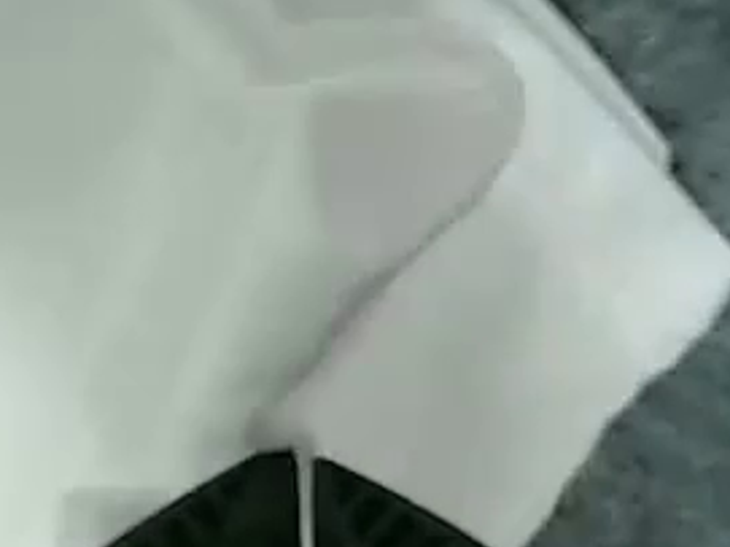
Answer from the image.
<question>I want to know how far the surface at (437, 55) is from the camera. Use centimetres. Just the number.</question>
<answer>15.6</answer>
<question>please estimate depth for the surface at (680, 235)
Use centimetres. Just the number.</question>
<answer>16.6</answer>
<question>Quick one: depth of the surface at (233, 475), in centimetres? Just the number.</question>
<answer>13.3</answer>
<question>How far does the surface at (677, 222) lie from the point of view of this shot, in centimetres? Just the number.</question>
<answer>16.5</answer>
<question>Determine the distance from the surface at (677, 222) to the surface at (233, 475). Use centimetres. Just the number.</question>
<answer>7.2</answer>
